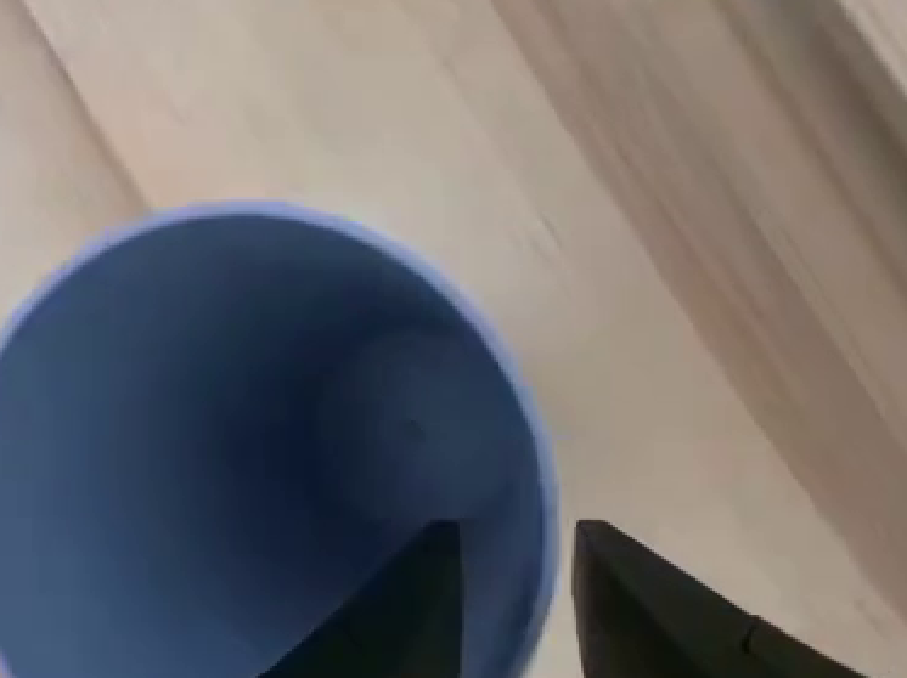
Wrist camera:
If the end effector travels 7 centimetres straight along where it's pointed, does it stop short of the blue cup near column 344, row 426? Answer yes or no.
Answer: yes
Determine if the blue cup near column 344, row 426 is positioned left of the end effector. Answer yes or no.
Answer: yes
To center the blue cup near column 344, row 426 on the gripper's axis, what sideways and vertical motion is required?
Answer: left: 4.1 centimetres, down: 2.4 centimetres
